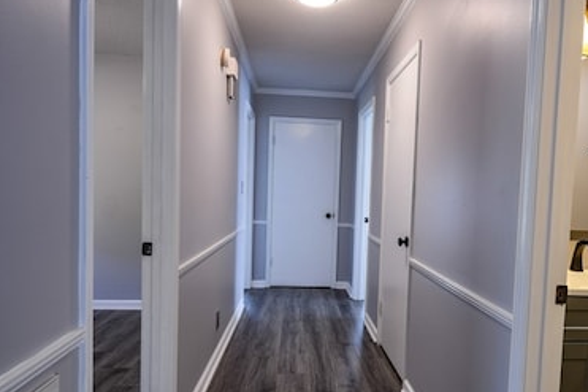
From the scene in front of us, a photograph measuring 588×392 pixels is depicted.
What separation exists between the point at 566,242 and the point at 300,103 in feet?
14.6

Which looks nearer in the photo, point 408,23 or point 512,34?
point 512,34

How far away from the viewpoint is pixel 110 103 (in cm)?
443

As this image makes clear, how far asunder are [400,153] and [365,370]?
1517mm

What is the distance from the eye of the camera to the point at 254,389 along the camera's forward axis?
2586 mm

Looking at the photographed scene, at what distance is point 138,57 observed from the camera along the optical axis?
444 centimetres

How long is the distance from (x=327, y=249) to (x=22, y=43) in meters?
4.71

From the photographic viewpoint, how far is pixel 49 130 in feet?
3.30

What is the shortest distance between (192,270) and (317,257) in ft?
10.9

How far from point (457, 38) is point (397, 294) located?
169cm

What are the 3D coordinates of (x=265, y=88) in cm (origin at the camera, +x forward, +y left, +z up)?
(536, 31, 127)

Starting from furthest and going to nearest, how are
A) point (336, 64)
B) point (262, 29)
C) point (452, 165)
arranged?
1. point (336, 64)
2. point (262, 29)
3. point (452, 165)

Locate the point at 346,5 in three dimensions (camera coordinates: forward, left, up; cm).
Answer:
(296, -37, 126)

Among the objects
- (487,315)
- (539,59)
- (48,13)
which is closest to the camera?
(48,13)

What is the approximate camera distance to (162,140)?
1.89 metres

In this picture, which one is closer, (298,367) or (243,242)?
(298,367)

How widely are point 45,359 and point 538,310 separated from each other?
1.27 metres

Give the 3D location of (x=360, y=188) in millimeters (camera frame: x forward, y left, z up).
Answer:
(5009, -801, 83)

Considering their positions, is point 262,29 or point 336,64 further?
point 336,64

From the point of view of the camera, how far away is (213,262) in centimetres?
282

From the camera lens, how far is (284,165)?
17.7 ft

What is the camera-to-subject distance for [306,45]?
3.78 metres

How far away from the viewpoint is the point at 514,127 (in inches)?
53.6
